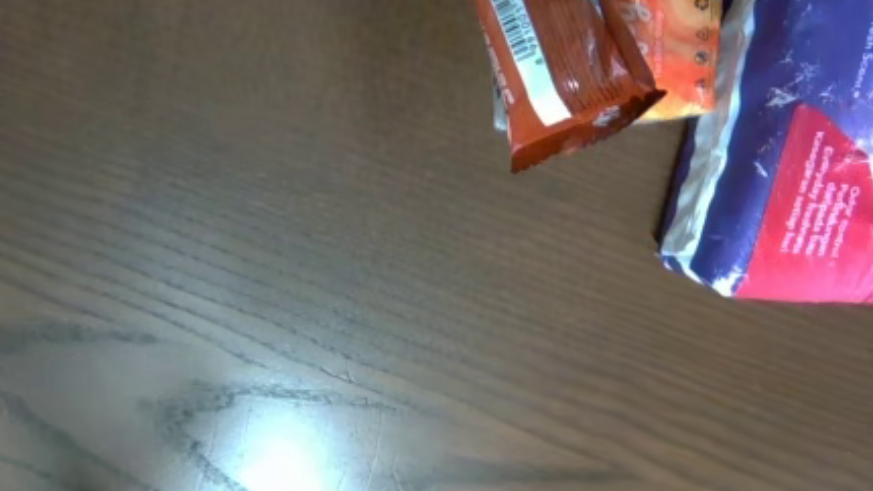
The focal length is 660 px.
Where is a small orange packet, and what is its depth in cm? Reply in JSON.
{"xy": [575, 78], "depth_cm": 20.2}
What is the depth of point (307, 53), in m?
0.24
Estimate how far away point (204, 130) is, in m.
0.25
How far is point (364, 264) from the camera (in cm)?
26.9
